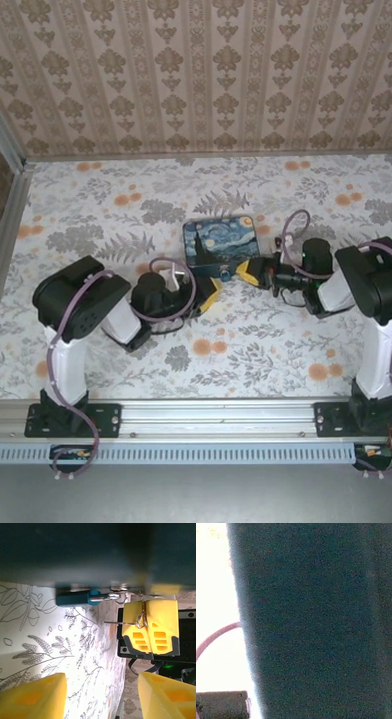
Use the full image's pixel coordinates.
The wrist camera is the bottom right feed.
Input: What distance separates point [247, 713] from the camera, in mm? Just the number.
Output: 273
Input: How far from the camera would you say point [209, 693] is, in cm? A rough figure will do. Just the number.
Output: 30
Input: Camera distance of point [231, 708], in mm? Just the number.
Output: 274
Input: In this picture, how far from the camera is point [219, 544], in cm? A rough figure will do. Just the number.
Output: 73
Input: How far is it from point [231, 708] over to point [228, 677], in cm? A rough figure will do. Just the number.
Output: 55
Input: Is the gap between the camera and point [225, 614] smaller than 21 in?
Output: No
